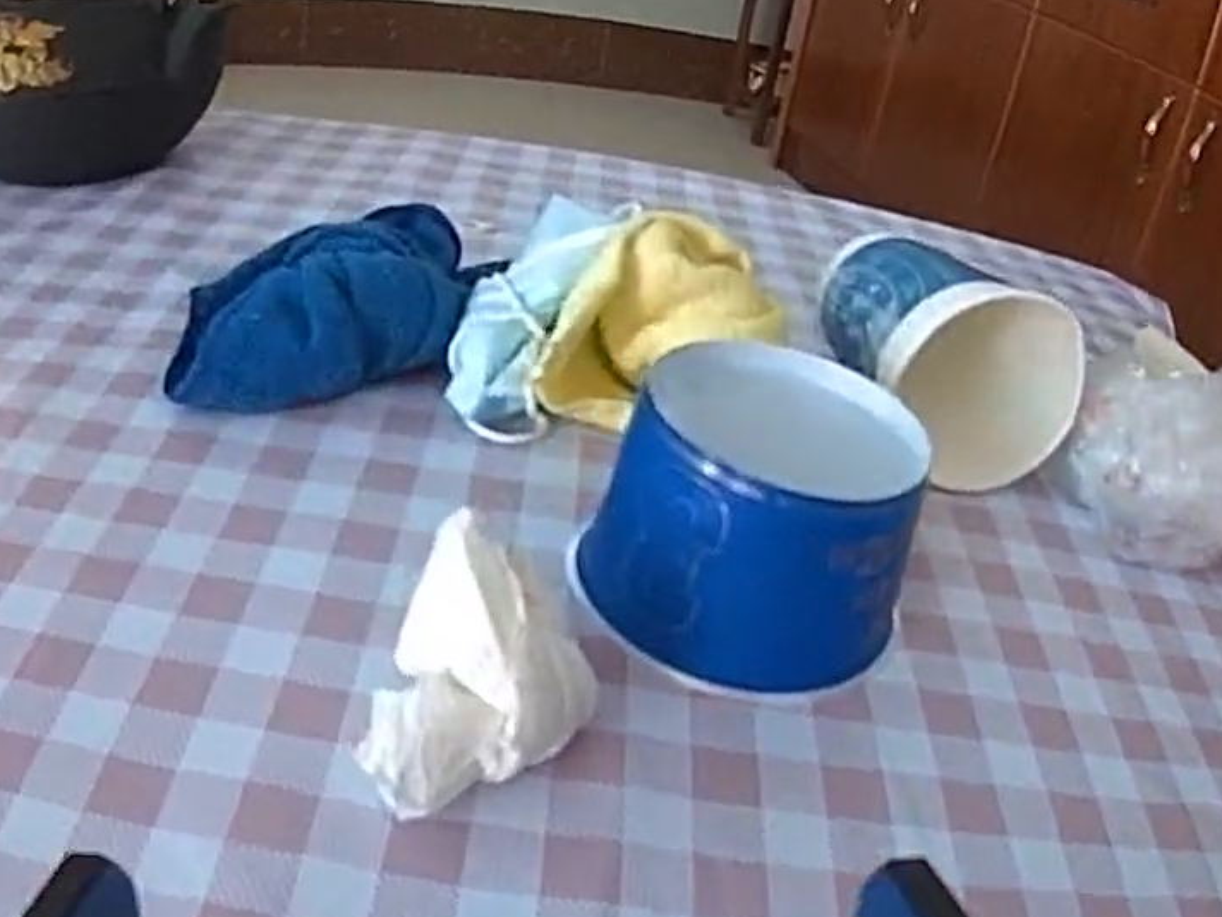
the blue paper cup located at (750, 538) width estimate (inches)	3
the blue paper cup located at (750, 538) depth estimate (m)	0.21
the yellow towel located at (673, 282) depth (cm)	28
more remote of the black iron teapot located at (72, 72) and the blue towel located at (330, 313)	black iron teapot
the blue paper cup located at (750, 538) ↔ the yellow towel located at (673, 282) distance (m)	0.10
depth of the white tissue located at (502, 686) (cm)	19
